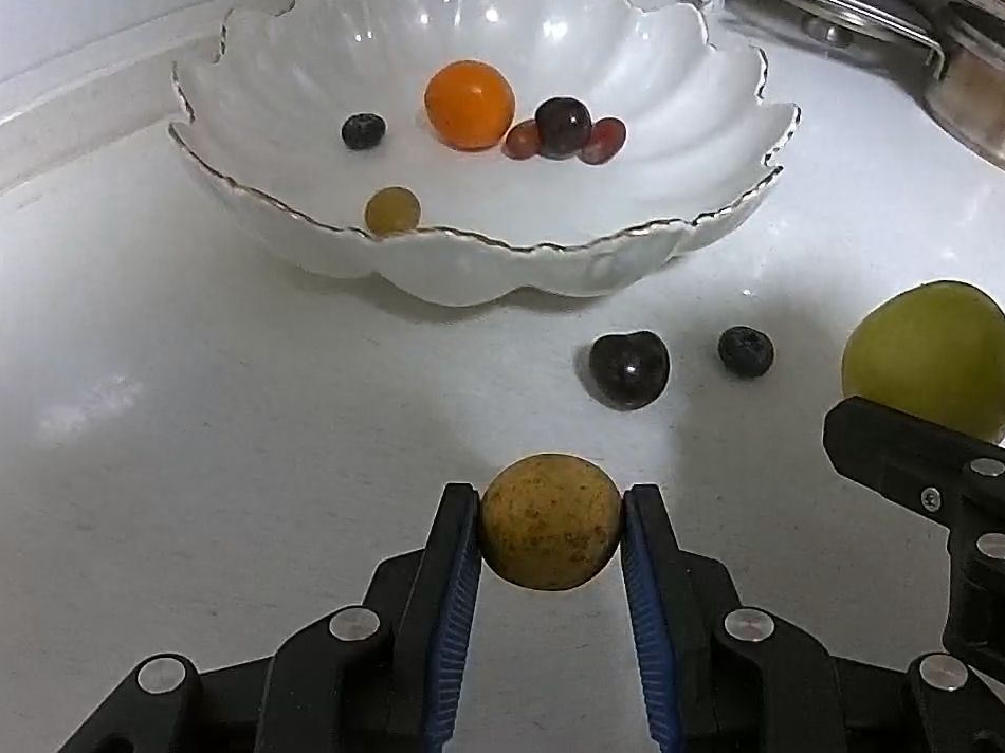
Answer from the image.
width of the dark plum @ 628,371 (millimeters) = 29
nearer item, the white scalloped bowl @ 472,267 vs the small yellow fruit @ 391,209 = white scalloped bowl
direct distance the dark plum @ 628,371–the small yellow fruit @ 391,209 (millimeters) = 118
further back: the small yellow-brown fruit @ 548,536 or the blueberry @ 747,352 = blueberry
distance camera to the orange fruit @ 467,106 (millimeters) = 297
